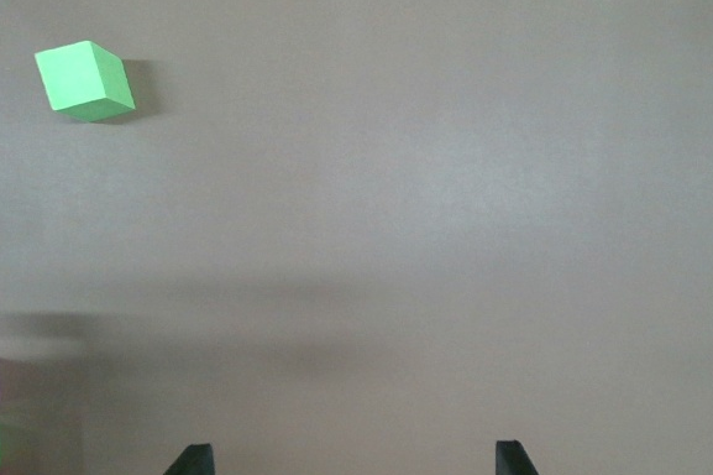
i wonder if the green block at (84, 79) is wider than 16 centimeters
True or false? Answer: False
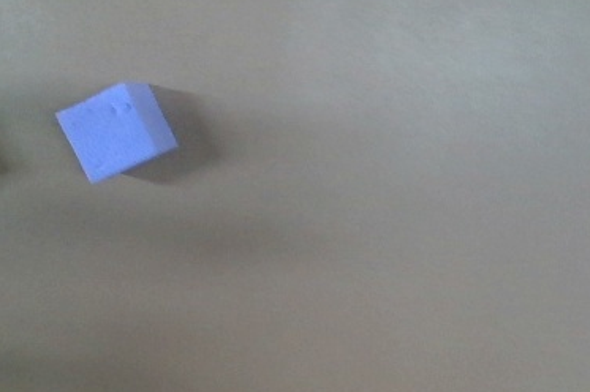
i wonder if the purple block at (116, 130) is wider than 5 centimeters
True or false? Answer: True
